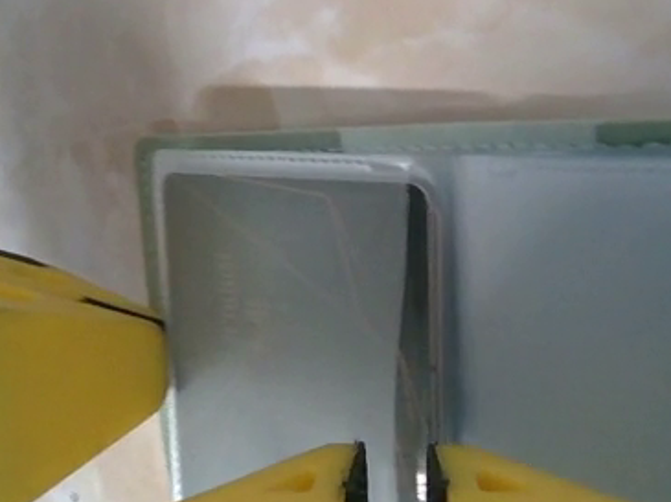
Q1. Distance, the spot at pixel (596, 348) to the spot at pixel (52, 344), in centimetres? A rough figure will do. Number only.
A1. 8

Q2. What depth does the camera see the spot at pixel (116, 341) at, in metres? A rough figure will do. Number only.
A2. 0.13

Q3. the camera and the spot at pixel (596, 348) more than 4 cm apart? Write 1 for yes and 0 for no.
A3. 1

